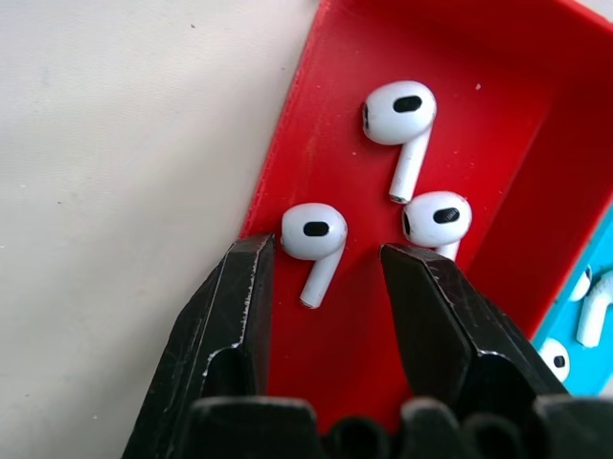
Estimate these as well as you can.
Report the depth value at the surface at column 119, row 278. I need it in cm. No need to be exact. Close to 10 centimeters.
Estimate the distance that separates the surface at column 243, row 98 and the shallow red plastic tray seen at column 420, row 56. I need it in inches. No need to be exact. Straight line: 2 inches.
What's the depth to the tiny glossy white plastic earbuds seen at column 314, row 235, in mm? Looks like 94 millimeters.
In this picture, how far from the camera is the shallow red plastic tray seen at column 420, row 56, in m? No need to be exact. 0.10 meters, roughly.
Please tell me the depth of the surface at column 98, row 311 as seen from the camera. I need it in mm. It's about 104 millimeters away.
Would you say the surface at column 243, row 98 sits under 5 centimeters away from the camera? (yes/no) no
